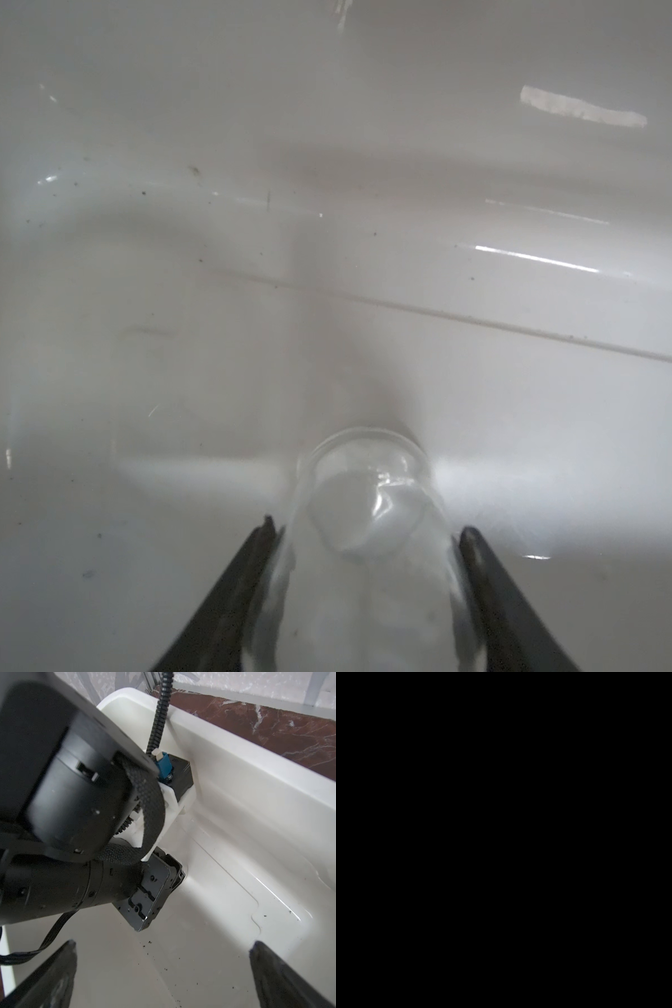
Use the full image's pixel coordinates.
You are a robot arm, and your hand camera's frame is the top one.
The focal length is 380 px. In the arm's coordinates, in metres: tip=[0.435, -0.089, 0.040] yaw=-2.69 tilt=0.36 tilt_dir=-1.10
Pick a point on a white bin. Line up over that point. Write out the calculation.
White bin: pixel (589, 360)
Spot straight below the gripper: (364, 496)
Offset right in the image ~ 0.068 m
Offset up in the image ~ 0.042 m
Image right, in the arm's axes = (cos(yaw), sin(yaw)) = (cos(-2.69), sin(-2.69)) = (-0.900, -0.436)
Image up, in the arm's axes = (-sin(yaw), cos(yaw)) = (0.436, -0.900)
Move = offset right * image right + offset up * image up = 0.068 * (-0.900, -0.436) + 0.042 * (0.436, -0.900) = (-0.043, -0.067) m
Goal = tip + move = (0.435, -0.089) + (-0.043, -0.067) = (0.392, -0.156) m
Length of the move = sqrt((-0.043)**2 + (-0.067)**2) = 0.080 m
Lined up already (within 0.02 m)? 0.080 >= 0.02, so no
